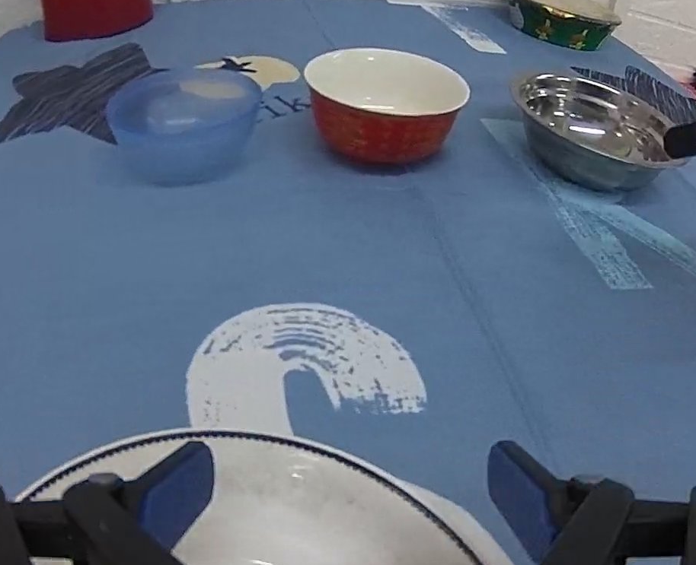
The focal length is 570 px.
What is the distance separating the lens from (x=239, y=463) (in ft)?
0.575

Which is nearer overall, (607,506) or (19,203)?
(607,506)

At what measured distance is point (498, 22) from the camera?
0.685 meters

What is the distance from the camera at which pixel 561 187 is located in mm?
377

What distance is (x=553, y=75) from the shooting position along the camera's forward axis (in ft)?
1.366

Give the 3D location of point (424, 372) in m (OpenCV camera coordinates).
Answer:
(0.034, 0.040, 0.250)

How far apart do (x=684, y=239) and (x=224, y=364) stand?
316mm

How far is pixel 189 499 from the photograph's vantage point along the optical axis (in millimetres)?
119

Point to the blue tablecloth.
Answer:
(357, 265)

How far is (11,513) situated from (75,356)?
0.175m

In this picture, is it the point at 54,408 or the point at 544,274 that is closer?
the point at 54,408

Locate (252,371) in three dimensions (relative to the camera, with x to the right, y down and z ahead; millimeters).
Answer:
(-42, 38, 242)

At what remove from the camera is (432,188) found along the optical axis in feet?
1.169

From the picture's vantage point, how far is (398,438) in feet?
0.734

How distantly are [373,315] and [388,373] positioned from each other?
0.035m

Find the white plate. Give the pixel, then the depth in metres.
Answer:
(281, 515), 0.174 metres

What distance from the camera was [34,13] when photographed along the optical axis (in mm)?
605

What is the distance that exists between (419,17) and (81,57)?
40.0 cm

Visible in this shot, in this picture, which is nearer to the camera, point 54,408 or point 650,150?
point 54,408
